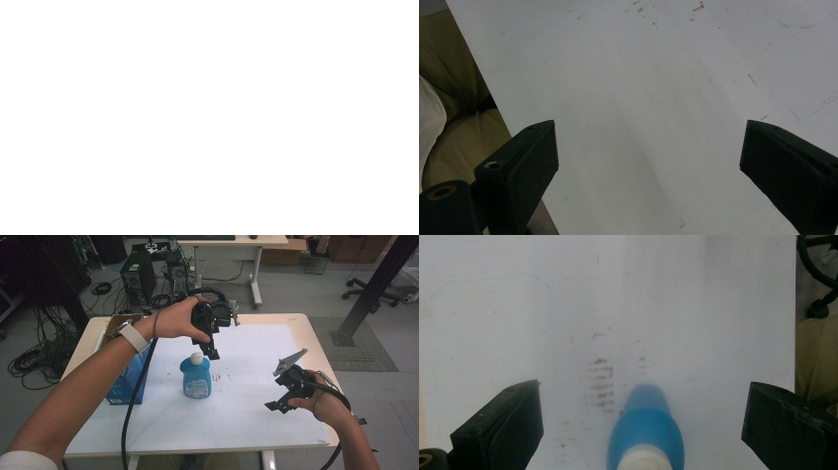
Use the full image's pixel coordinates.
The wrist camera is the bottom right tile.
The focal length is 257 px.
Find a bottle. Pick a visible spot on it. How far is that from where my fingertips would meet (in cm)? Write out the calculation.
Where the fingertips would meet: pixel (638, 393), depth ≈ 11.4 cm
Bottle: pixel (645, 435), depth ≈ 15.9 cm
Forward = object depth - fingertip depth = 15.9 - 11.4 = 4.5 cm
Right of the fingertips ≈ 0.8 cm
Down from the fingertips ≈ 2.9 cm
Distance = sqrt(forward^2 + right^2 + down^2) = sqrt(4.5^2 + 0.8^2 + 2.9^2) = 5.4 cm
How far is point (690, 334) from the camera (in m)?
0.32
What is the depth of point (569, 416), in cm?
34.3
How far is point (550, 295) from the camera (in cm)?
33.7
